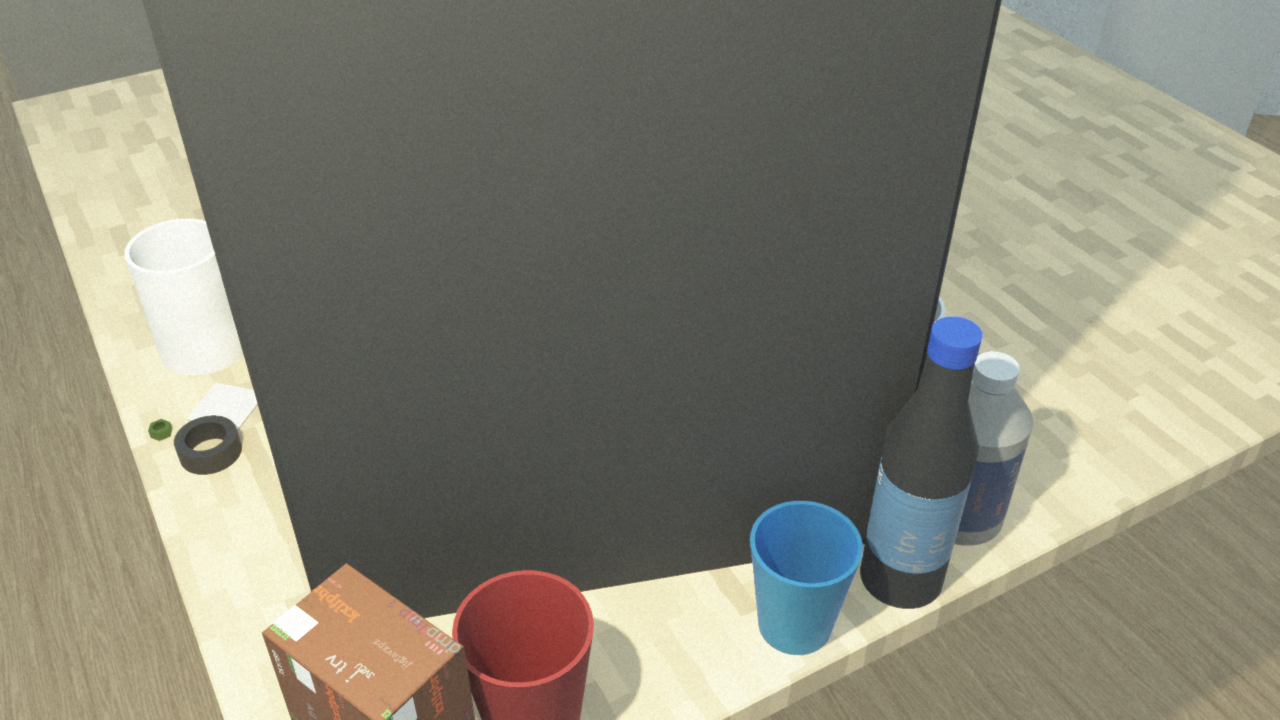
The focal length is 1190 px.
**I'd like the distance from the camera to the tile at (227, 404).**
about 100.3 centimeters

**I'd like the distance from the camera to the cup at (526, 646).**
about 76.8 centimeters

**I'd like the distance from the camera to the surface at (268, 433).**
about 70.5 centimeters

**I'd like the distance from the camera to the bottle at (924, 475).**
about 75.9 centimeters

